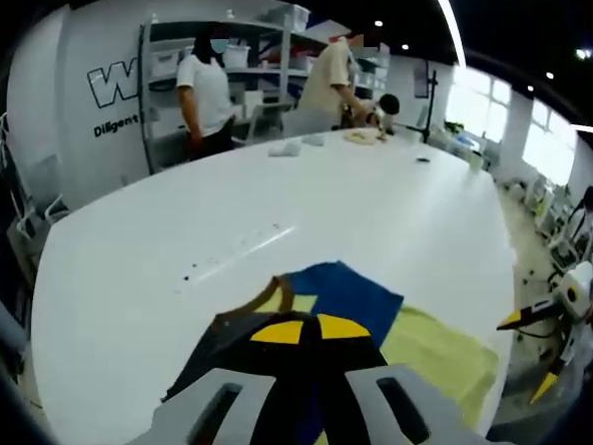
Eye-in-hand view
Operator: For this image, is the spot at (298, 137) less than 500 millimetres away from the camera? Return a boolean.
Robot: False
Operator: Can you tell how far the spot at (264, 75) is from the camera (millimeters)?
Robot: The camera is 2366 millimetres from the spot at (264, 75).
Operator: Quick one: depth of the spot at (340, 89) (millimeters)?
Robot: About 1205 millimetres from the camera.
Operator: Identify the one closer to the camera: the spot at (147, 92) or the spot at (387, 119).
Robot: the spot at (147, 92)
